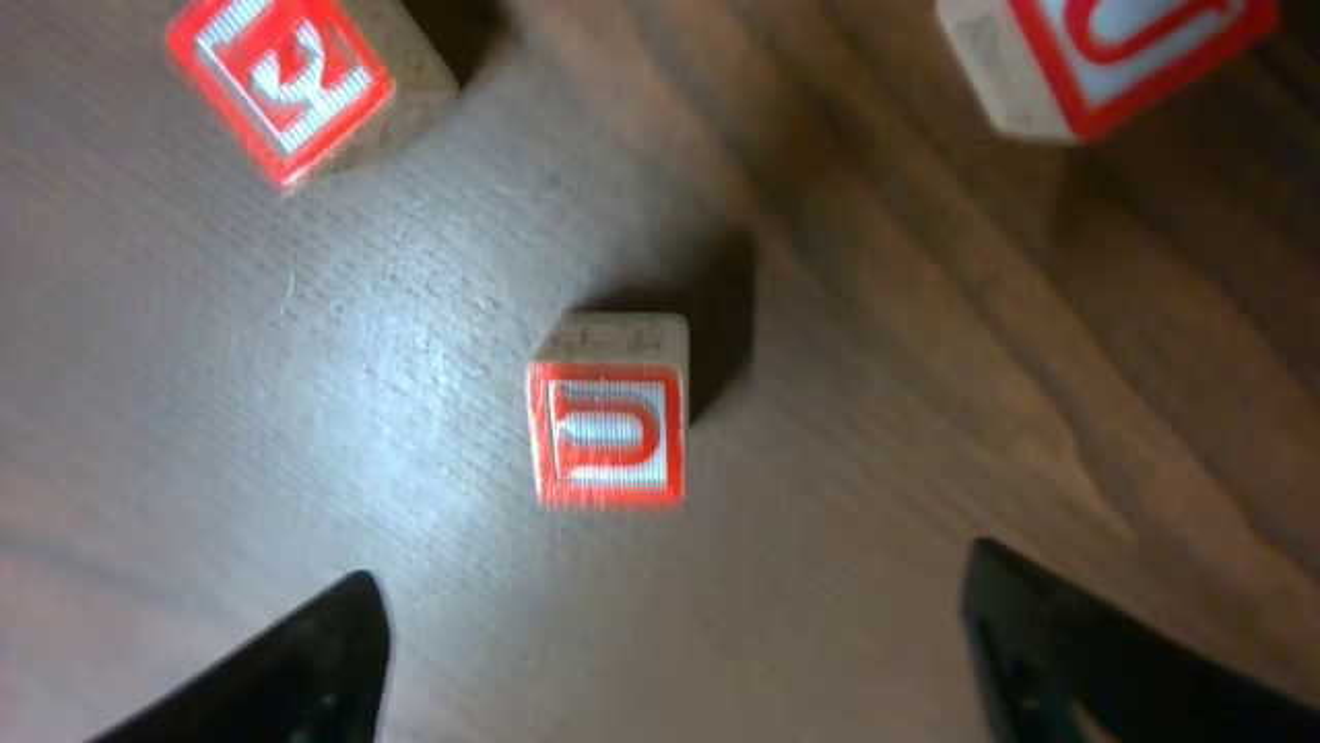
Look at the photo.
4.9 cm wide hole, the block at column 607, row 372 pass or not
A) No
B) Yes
B
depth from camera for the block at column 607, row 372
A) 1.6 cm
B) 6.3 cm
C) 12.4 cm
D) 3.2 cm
C
